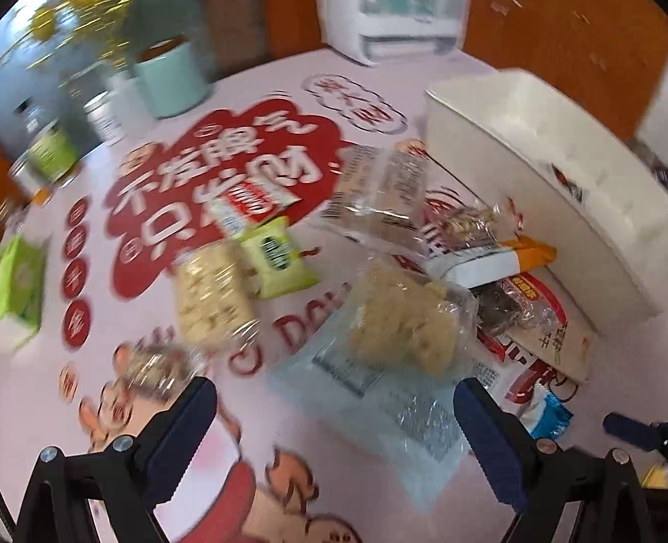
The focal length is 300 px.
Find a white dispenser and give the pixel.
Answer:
(397, 8)

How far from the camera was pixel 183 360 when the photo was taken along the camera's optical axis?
20.6cm

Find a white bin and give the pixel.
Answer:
(551, 171)

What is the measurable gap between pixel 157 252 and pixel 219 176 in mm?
115

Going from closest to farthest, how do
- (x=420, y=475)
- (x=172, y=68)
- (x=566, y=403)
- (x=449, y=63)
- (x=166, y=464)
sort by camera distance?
(x=166, y=464)
(x=420, y=475)
(x=566, y=403)
(x=172, y=68)
(x=449, y=63)

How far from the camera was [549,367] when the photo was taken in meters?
0.20

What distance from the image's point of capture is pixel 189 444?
0.265ft

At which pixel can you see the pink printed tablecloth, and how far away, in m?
(383, 529), 0.153 m

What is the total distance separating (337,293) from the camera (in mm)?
247

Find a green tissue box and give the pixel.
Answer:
(14, 288)

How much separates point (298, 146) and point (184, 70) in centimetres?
27.0

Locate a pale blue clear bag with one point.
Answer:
[383,406]

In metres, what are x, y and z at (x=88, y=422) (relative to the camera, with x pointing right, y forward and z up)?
(-0.236, 0.190, -0.138)

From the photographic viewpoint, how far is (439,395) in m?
0.17

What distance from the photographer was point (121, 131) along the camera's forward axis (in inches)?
15.56

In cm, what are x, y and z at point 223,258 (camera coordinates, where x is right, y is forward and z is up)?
(-8.9, 23.5, 1.1)

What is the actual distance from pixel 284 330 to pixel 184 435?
15.4 cm

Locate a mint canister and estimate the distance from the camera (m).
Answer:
(171, 79), 0.365 m

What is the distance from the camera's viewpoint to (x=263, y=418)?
199 millimetres

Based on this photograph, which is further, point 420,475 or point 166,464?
point 420,475

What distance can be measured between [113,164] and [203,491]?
48.7 cm

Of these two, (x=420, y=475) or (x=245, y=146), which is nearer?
(x=420, y=475)

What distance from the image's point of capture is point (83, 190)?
361 mm
